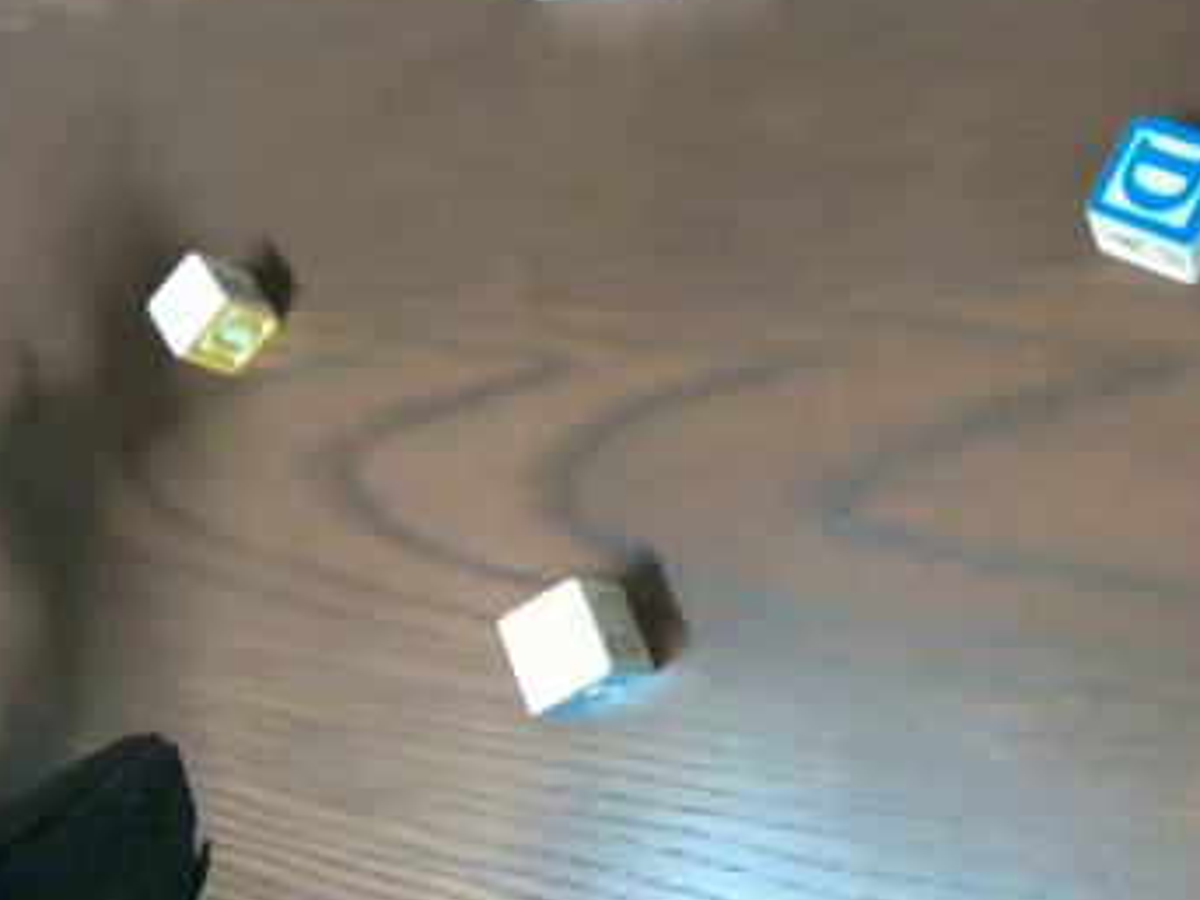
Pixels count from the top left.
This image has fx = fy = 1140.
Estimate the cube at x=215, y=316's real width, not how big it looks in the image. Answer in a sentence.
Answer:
It's about 41 mm across.
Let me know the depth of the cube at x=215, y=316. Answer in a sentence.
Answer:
It's roughly 422 mm from the lens.
